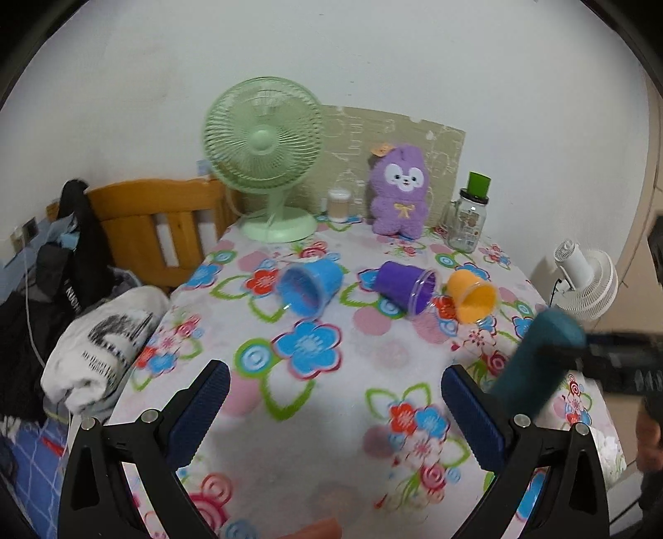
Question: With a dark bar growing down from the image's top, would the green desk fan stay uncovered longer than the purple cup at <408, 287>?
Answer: No.

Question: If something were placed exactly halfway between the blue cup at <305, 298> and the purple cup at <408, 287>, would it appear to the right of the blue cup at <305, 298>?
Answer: Yes.

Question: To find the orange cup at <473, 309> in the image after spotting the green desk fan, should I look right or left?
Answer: Right.

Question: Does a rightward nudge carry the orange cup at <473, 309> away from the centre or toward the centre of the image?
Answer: Away from the centre.

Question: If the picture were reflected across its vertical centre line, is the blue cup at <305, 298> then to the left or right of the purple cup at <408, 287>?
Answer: Right.

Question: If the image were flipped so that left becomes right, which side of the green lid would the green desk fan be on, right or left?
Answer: Right.

